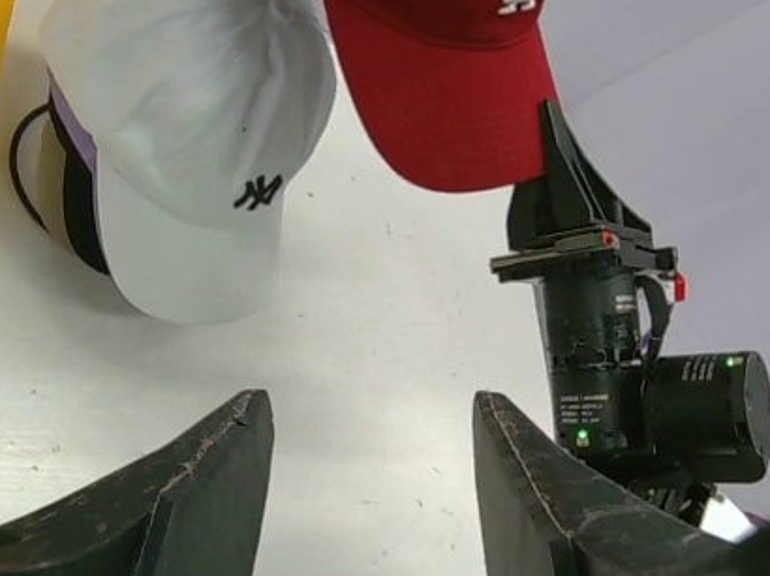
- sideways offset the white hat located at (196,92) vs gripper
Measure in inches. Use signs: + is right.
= -4.5
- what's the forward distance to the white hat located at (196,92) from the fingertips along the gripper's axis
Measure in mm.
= 294
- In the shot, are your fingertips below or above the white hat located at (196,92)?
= below
